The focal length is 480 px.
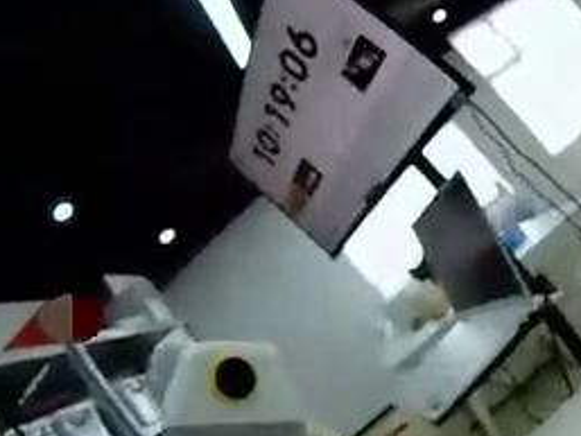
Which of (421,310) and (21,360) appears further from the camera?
(421,310)

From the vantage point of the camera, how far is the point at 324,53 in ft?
2.38

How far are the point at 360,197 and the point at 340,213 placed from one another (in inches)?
3.57

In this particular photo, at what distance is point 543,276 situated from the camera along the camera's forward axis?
0.82 meters

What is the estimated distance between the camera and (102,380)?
199.3cm

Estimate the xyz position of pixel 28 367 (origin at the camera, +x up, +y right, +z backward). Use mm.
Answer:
(-587, -1224, -1872)

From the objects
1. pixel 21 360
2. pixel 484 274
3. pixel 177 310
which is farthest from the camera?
pixel 177 310

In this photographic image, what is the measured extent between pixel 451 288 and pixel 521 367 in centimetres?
203.0

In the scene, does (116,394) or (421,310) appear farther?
(421,310)

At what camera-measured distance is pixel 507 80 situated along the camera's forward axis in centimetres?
462.7

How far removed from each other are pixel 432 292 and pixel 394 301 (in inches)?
10.48

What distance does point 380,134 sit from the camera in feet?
2.47

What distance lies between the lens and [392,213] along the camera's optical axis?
4.48 meters

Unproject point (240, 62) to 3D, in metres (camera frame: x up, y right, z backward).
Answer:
(0.978, -0.339, -2.888)

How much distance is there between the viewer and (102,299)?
3.47m

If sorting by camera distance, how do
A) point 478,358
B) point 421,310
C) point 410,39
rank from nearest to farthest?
point 410,39 → point 478,358 → point 421,310

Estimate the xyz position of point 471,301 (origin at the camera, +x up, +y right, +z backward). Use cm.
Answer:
(-16.1, 35.5, -88.4)

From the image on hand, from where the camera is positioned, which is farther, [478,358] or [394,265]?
[394,265]

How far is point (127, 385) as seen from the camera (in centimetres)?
213.5

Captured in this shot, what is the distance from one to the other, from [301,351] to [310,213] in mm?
3702

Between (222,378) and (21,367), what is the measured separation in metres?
2.04

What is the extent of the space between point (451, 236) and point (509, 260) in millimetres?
181

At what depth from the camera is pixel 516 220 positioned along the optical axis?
428.4 cm
